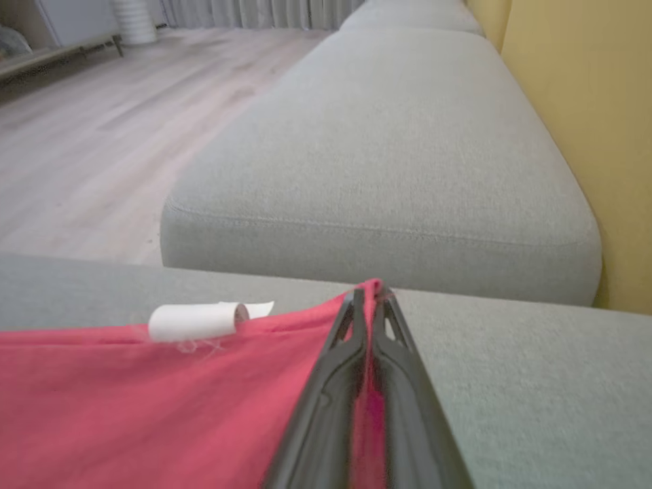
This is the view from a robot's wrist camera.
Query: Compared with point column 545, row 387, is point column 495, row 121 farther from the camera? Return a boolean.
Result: True
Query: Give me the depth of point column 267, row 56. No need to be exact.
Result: Estimated at 238 centimetres.
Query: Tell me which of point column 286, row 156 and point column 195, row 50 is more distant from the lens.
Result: Point column 195, row 50, I'd say.
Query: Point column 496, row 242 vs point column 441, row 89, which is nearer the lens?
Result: Point column 496, row 242, by the look of it.
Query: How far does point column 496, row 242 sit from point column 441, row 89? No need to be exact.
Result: Straight line: 38 centimetres.
